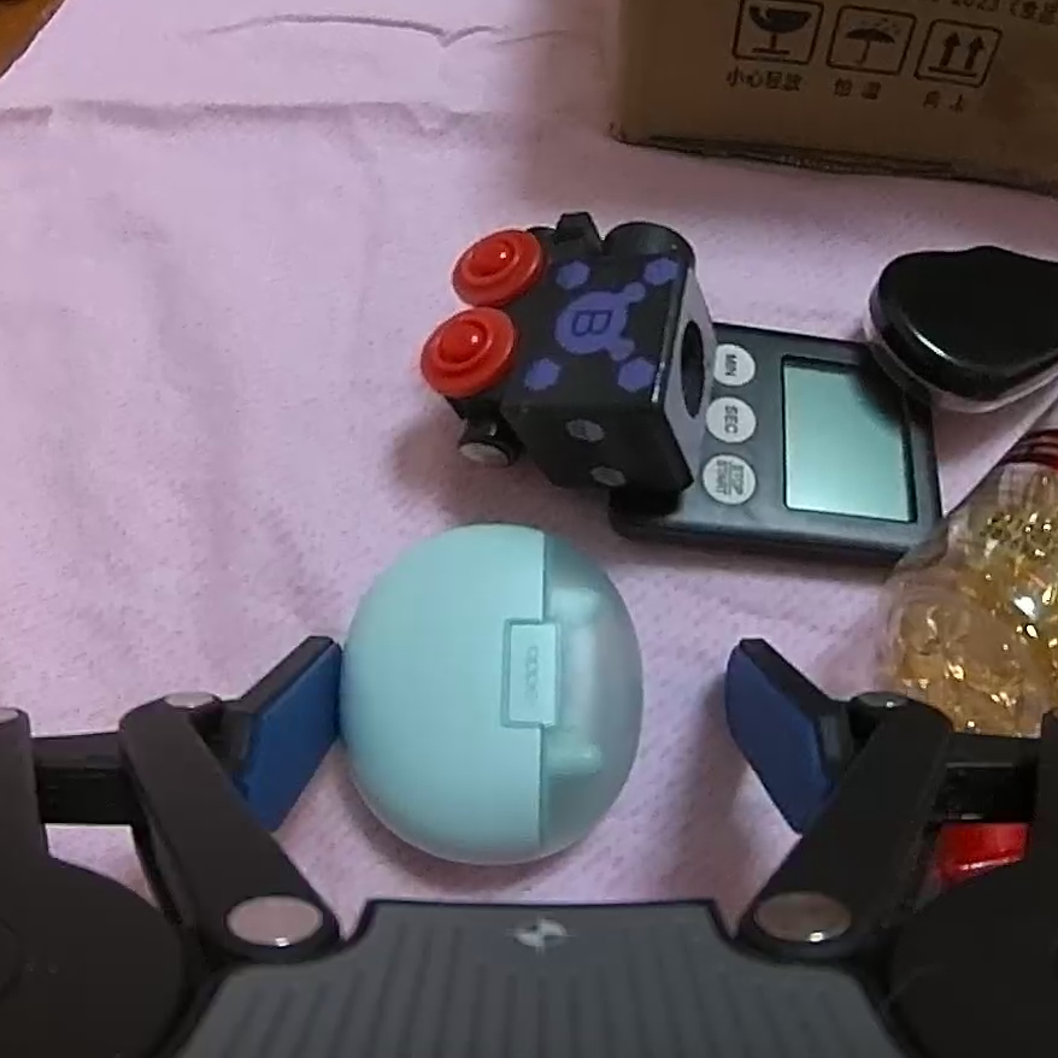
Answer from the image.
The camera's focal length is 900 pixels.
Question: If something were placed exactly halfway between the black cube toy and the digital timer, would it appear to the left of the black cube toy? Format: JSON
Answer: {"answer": "no"}

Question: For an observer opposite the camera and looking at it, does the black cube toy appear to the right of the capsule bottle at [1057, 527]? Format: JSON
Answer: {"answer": "yes"}

